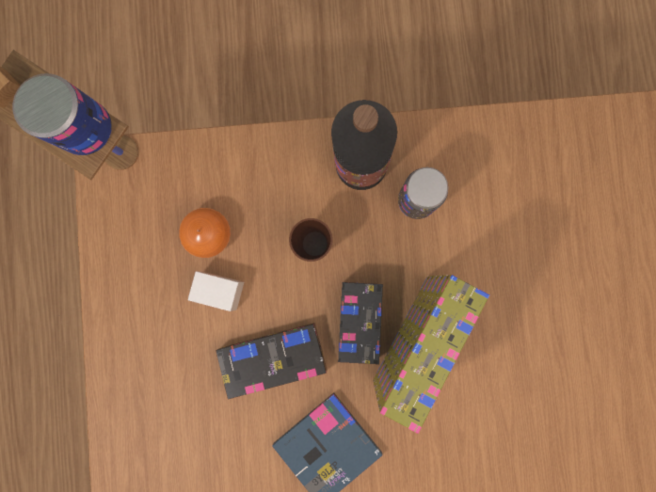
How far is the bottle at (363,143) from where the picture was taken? approximately 788 millimetres
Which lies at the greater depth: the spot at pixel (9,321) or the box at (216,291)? the spot at pixel (9,321)
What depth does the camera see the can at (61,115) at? approximately 710 millimetres
